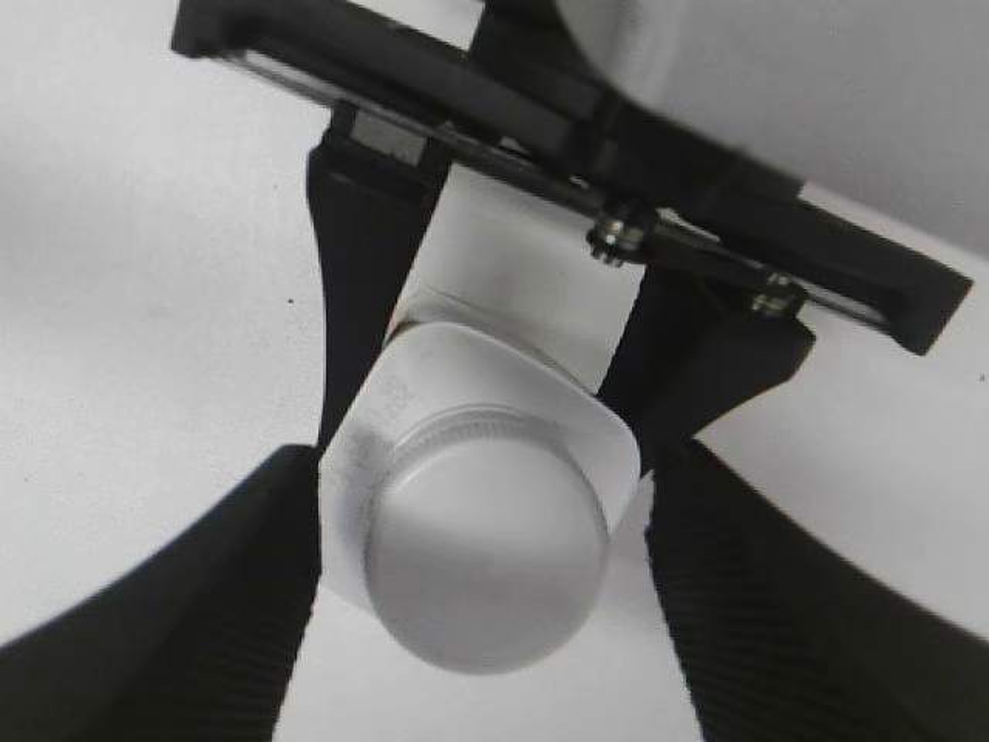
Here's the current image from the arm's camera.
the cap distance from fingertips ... 0.014 metres
